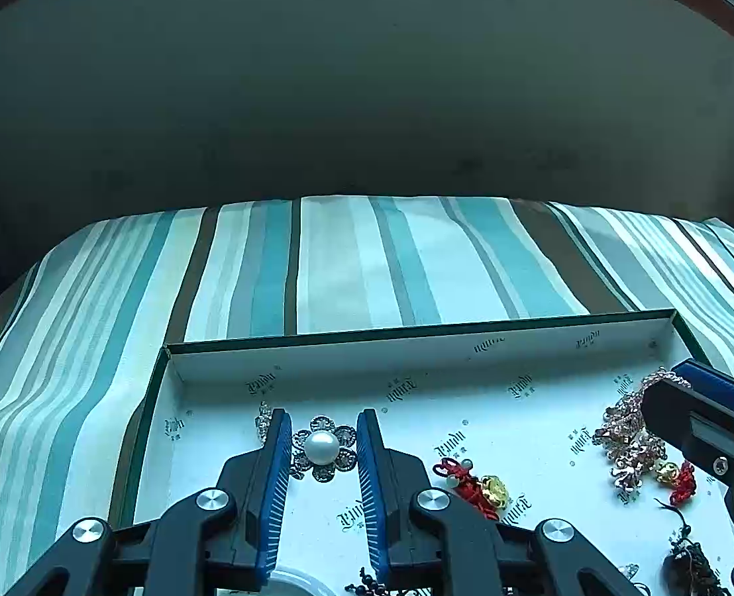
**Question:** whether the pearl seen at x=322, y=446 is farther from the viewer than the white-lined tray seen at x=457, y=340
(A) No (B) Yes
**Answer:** (A)

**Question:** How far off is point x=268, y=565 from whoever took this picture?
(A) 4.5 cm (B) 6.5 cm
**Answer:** (B)

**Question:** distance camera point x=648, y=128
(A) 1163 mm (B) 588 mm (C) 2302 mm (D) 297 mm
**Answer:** (B)

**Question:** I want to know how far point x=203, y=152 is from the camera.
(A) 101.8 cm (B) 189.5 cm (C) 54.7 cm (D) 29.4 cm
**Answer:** (C)

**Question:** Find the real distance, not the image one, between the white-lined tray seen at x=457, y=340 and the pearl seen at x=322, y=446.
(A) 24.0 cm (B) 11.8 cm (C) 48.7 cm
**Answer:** (B)

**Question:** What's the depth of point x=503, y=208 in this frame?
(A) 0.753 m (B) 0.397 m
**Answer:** (B)

